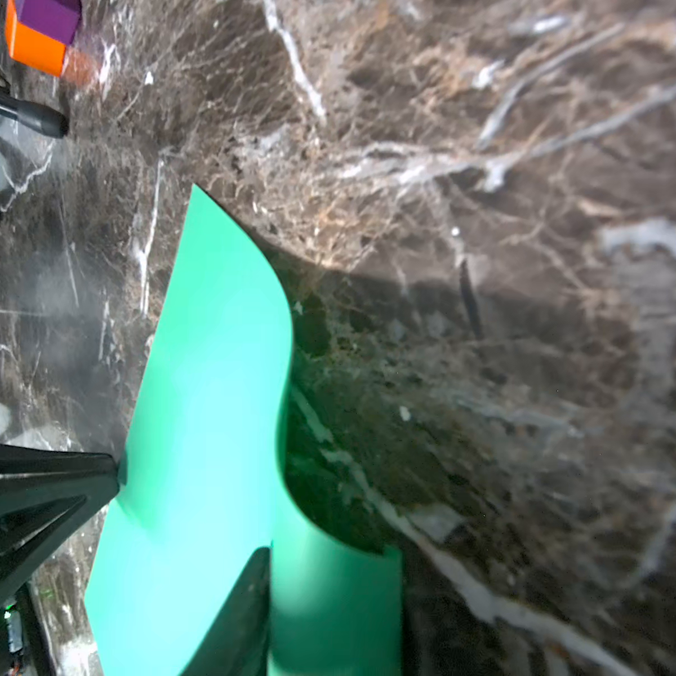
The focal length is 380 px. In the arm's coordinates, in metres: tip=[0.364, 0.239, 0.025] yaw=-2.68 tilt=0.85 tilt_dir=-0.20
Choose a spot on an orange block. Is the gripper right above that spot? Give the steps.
Orange block: pixel (37, 50)
Where the gripper would land: (360, 543)
Error right in the picture ≈ -0.255 m
Error up in the picture ≈ 0.242 m
Picture right, in the arm's axes = (cos(yaw), sin(yaw)) = (cos(-2.68), sin(-2.68)) = (-0.895, -0.445)
Picture up, in the arm's axes = (-sin(yaw), cos(yaw)) = (0.445, -0.895)
Move = error right * picture right + error up * picture up = -0.255 * (-0.895, -0.445) + 0.242 * (0.445, -0.895) = (0.336, -0.103) m
New position = tip + move = (0.364, 0.239) + (0.336, -0.103) = (0.700, 0.136) m
Length of the move = sqrt(0.336^2 + (-0.103)^2) = 0.351 m
Lined up (within 0.02 m)? 0.351 >= 0.02, so no
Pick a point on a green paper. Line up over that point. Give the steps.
Green paper: pixel (203, 505)
Where the gripper would land: (360, 543)
Error right in the picture ≈ -0.073 m
Error up in the picture ≈ -0.007 m, ignoring height (the point only appears above the landing spot because of the viewpoint)
Picture right, in the arm's axes = (cos(yaw), sin(yaw)) = (cos(-2.68), sin(-2.68)) = (-0.895, -0.445)
Picture up, in the arm's axes = (-sin(yaw), cos(yaw)) = (0.445, -0.895)
Move = error right * picture right + error up * picture up = -0.073 * (-0.895, -0.445) + (-0.007) * (0.445, -0.895) = (0.062, 0.039) m
New position = tip + move = (0.364, 0.239) + (0.062, 0.039) = (0.426, 0.278) m
Length of the move = sqrt(0.062^2 + 0.039^2) = 0.073 m
Lined up before the move (within 0.02 m)? 0.073 >= 0.02, so no
